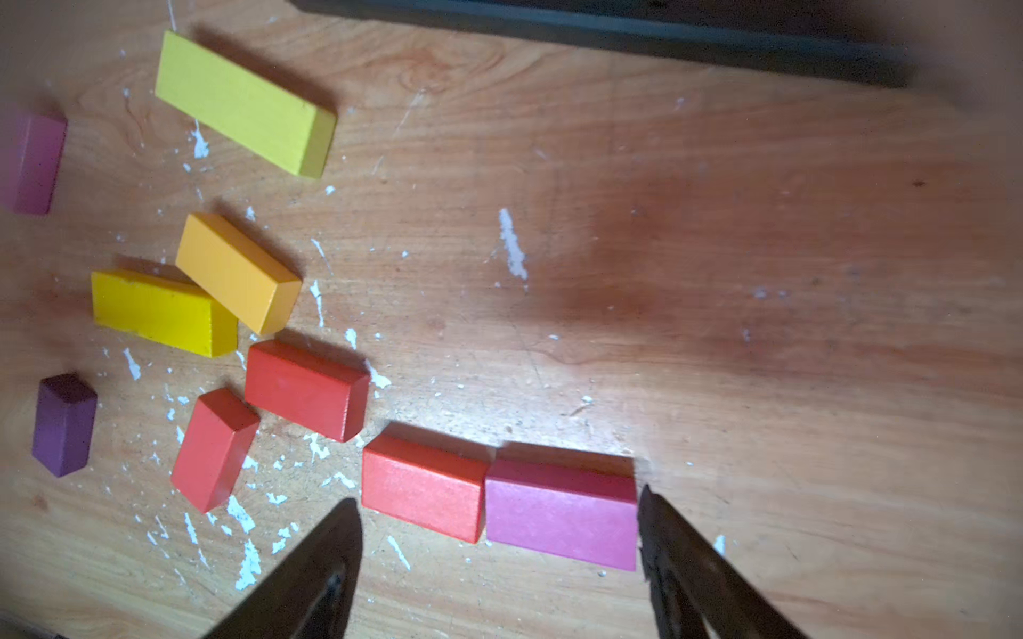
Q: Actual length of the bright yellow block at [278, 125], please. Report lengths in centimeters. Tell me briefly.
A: Looks like 8.9 centimeters.
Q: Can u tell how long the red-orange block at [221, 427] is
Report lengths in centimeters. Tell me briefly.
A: Looks like 6.5 centimeters.
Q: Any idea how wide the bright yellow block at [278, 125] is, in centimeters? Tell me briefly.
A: Probably around 2.9 centimeters.
